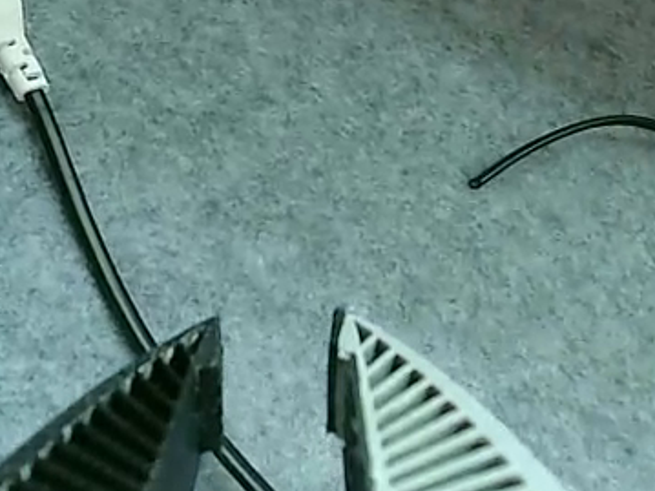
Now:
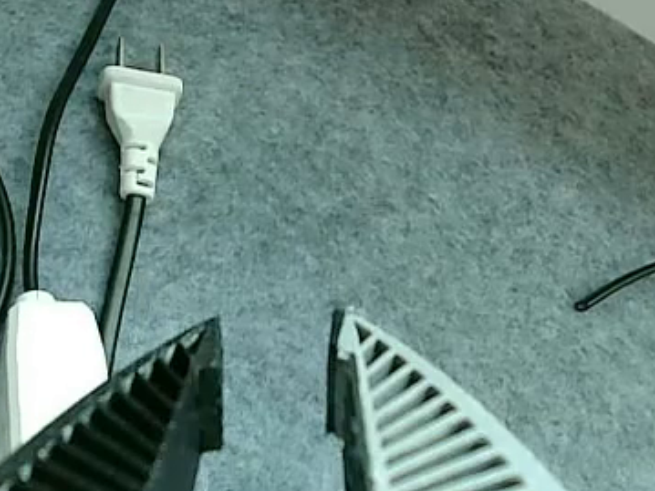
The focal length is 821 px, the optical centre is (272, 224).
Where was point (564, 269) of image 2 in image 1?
[457, 147]
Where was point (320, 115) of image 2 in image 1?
[188, 10]
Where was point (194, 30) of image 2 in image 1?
out of view
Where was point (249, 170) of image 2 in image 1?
[110, 73]
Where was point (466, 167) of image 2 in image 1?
[349, 52]
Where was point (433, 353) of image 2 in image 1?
[322, 245]
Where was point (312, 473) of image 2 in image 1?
hidden
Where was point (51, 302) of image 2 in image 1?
out of view
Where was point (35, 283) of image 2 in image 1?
out of view
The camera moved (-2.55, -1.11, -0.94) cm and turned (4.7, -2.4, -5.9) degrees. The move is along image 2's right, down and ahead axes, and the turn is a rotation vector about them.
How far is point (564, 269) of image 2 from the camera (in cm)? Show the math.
Match in image 1: (457, 147)
Lens distortion: small
Corrected for the turn = (457, 147) rotated by (-4.7, 2.4, 5.9) degrees = (496, 235)
Shift in x = 496 - 564 = -68 px
Pixels from centre = 496 - 272 = 224 px
Depth = (focal length × move right - pixels from centre × move ahead) / shift = (821 × (-2.55) - 224 × (-0.94)) / (-68) = (-2093.55 - (-210.56)) / (-68) = -1882.99 / (-68) = 27.7 cm
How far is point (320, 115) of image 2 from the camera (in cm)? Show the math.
Match in image 1: (188, 10)
Lens distortion: small
Corrected for the turn = (188, 10) rotated by (-4.7, 2.4, 5.9) degrees = (242, 75)
Shift in x = 242 - 320 = -78 px
Pixels from centre = 242 - 272 = -30 px
Depth = (focal length × move right - pixels from centre × move ahead) / shift = (821 × (-2.55) - (-30) × (-0.94)) / (-78) = (-2093.55 - 28.2) / (-78) = -2121.75 / (-78) = 27.2 cm
